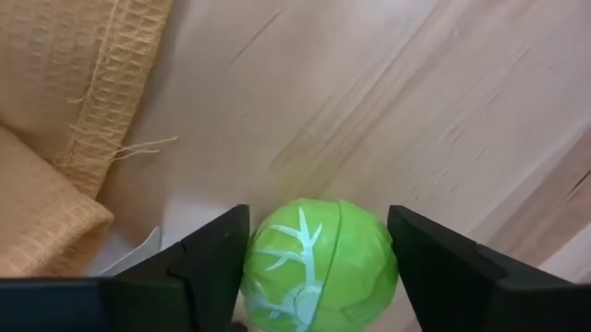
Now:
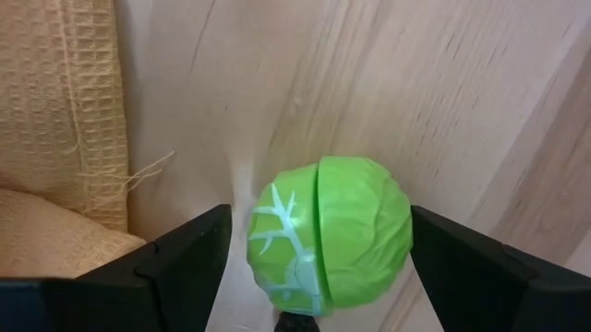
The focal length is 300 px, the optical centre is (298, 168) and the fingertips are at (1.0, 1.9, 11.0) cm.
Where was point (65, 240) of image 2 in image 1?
[30, 190]
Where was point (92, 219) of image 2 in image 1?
[64, 175]
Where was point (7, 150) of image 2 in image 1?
[7, 77]
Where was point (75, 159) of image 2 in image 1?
[74, 110]
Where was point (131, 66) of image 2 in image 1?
[171, 43]
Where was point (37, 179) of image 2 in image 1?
[22, 116]
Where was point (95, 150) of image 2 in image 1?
[100, 109]
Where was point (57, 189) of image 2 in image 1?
[38, 133]
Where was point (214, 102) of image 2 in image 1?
[237, 106]
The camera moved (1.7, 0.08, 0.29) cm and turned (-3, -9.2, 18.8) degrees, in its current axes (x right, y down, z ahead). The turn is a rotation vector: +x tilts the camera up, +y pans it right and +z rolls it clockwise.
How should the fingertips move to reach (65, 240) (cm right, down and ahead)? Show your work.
Match in image 1: (30, 190)
Lens distortion: small
Corrected for the turn = (30, 190) rotated by (3, 9.2, -18.8) degrees = (123, 241)
Disparity in x = 123 − 65 = 58 px
Pixels from centre = 123 − 298 = -175 px
Depth = (focal length × move right − pixels from centre × move ahead) ÷ disparity = (300 × 1.7 − (-175) × 0.29) ÷ 58 = (510 − (-50.75)) ÷ 58 = 560.75 ÷ 58 = 9.7 cm
Right of the camera = (x − centre x) × depth ÷ focal length = (65 − 298) × 9.7 ÷ 300 = -7.5 cm
Down from the camera = (y − centre y) × depth ÷ focal length = (240 − 168) × 9.7 ÷ 300 = 2.3 cm
Offset = (right, down, depth) − fingertips = (-7.5, 2.3, 9.7) − (1.0, 1.9, 11.0) = (-8.5, 0.4, -1.3) cm
Is that point where the fingertips would close? no
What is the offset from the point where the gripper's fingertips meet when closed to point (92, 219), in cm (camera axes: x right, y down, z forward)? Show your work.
Match in image 1: (64, 175)
Lens distortion: small
Corrected for the turn = (64, 175) rotated by (3, 9.2, -18.8) degrees = (144, 220)
Disparity in x = 144 − 92 = 52 px
Pixels from centre = 144 − 298 = -154 px
Depth = (focal length × move right − pixels from centre × move ahead) ÷ disparity = (300 × 1.7 − (-154) × 0.29) ÷ 52 = (510 − (-44.66)) ÷ 52 = 554.66 ÷ 52 = 10.7 cm
Right of the camera = (x − centre x) × depth ÷ focal length = (92 − 298) × 10.7 ÷ 300 = -7.3 cm
Down from the camera = (y − centre y) × depth ÷ focal length = (219 − 168) × 10.7 ÷ 300 = 1.8 cm
Offset = (right, down, depth) − fingertips = (-7.3, 1.8, 10.7) − (1.0, 1.9, 11.0) = (-8.3, -0.1, -0.3) cm
Is that point where the fingertips would close? no
